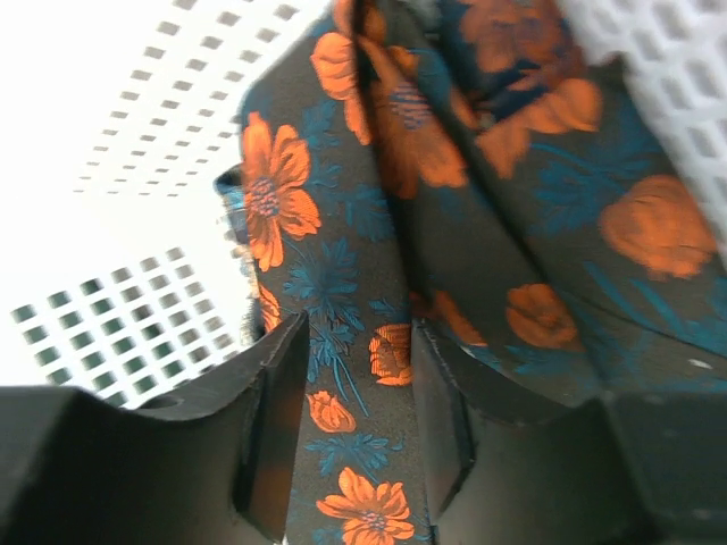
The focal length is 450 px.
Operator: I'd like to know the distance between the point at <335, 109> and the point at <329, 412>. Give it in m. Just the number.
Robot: 0.104
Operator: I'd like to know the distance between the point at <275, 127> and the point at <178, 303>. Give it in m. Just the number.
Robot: 0.122
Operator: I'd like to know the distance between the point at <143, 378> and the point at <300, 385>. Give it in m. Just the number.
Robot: 0.119
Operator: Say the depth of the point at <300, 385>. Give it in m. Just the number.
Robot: 0.125
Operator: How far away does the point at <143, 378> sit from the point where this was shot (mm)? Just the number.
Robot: 206
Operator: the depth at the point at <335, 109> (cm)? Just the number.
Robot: 12.8
